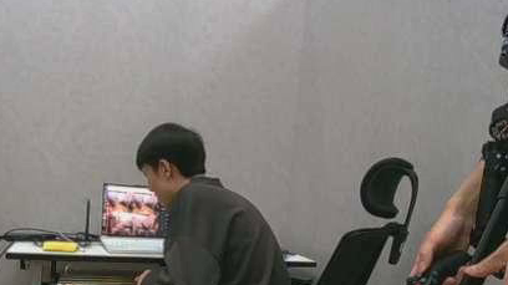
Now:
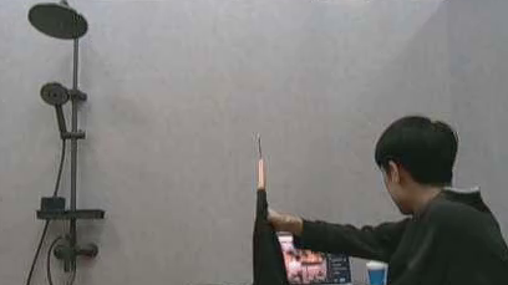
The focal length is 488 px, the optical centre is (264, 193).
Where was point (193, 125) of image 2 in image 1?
[32, 56]
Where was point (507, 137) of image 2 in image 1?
[338, 119]
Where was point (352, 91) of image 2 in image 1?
[207, 50]
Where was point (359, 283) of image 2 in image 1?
hidden
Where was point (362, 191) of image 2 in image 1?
hidden
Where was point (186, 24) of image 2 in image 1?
out of view
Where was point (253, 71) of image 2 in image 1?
[106, 10]
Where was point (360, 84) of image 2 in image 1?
[216, 44]
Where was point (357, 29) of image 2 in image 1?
out of view
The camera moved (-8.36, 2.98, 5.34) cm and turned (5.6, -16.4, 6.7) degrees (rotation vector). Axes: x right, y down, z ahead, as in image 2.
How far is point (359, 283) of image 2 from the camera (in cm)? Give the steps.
In image 1: hidden, so can't triangulate
Estimated depth ≈ 215.0 cm
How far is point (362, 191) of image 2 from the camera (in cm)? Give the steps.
In image 1: hidden, so can't triangulate
Estimated depth ≈ 234.9 cm
